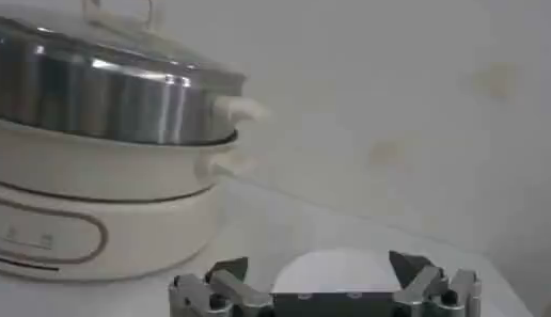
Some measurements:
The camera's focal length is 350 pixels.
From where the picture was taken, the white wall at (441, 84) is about 594 mm away.
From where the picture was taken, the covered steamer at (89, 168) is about 300 mm away.
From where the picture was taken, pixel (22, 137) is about 287 mm away.
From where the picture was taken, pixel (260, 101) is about 689 mm away.
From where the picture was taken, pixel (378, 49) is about 611 mm away.
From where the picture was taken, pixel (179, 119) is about 323 mm away.
